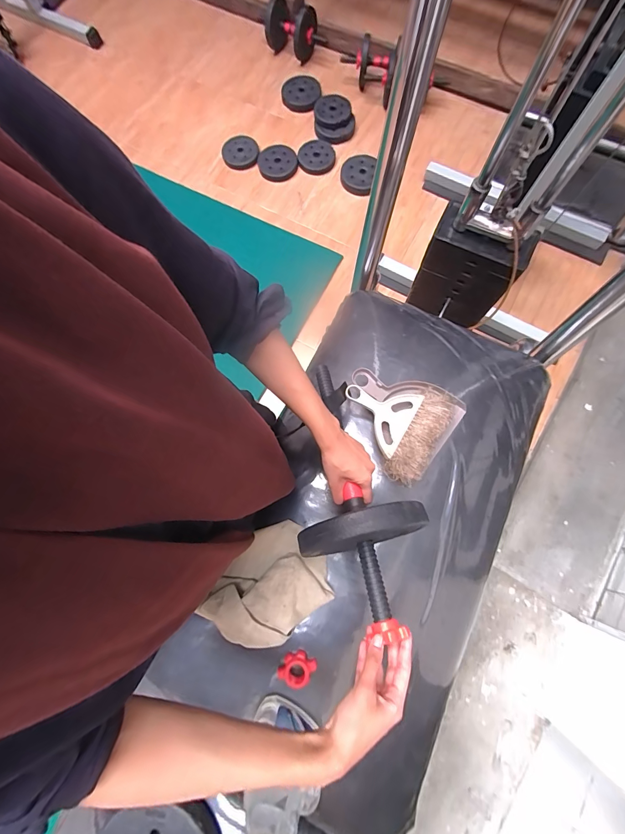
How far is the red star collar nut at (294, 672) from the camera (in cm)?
47.3
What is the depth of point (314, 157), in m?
1.514
